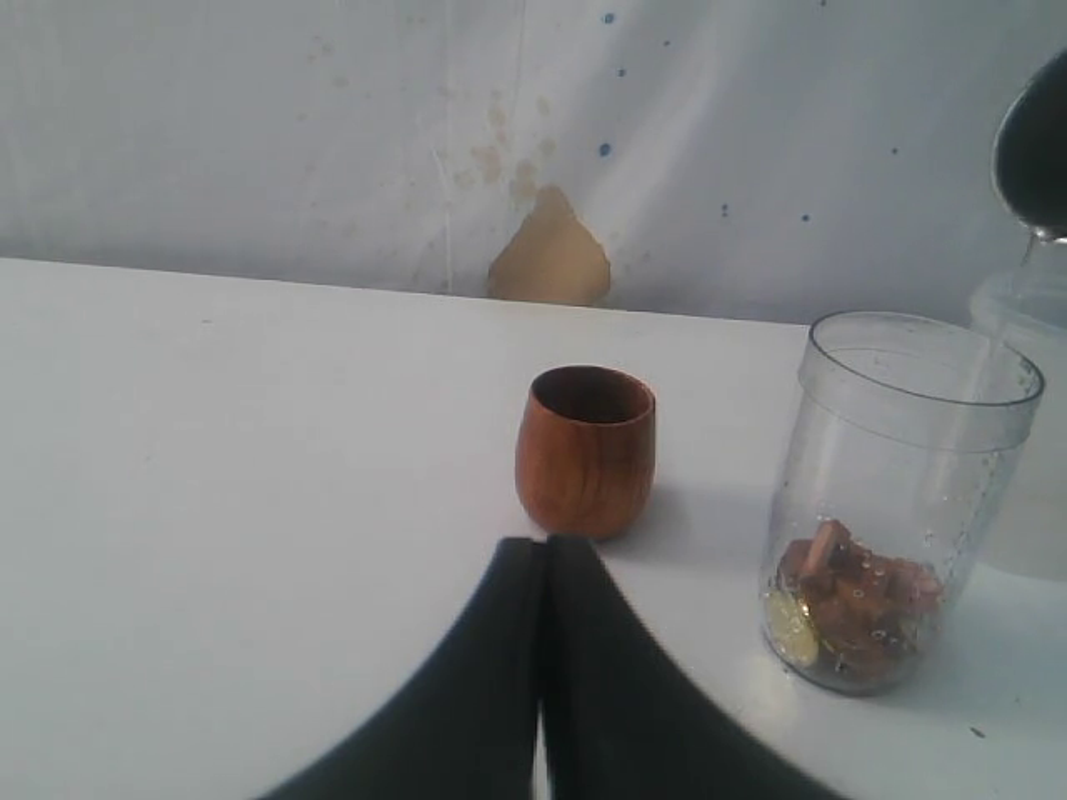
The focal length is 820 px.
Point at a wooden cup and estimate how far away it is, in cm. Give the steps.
Location: (587, 434)
Endpoints: (517, 441), (654, 461)
Span in pixels = sqrt((654 - 517)**2 + (461 - 441)**2) = 138 px
Actual span ~ 7.1 cm
Depth = focal length * actual span / span in pixels = 820 * 7.1 / 138 = 42.2 cm
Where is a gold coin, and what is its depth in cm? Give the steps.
Location: (791, 632)
Endpoints: (774, 592), (806, 668)
Span in pixels = sqrt((806 - 774)**2 + (668 - 592)**2) = 82 px
Actual span ~ 3.5 cm
Depth = focal length * actual span / span in pixels = 820 * 3.5 / 82 = 35.0 cm
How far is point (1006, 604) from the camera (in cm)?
42.2
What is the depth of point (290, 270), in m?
0.778
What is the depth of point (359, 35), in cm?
68.1
